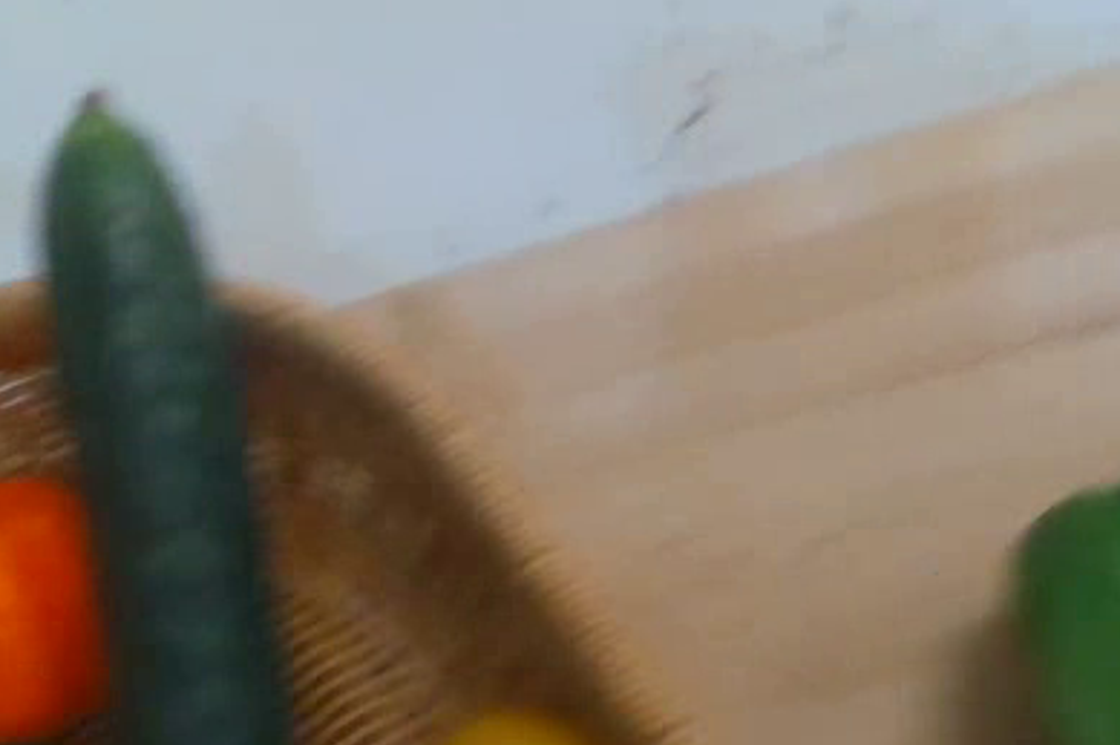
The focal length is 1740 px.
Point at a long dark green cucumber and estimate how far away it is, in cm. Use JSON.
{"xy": [142, 323], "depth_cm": 34.6}
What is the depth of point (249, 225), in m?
0.484
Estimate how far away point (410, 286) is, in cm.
45.6
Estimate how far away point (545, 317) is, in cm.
43.8
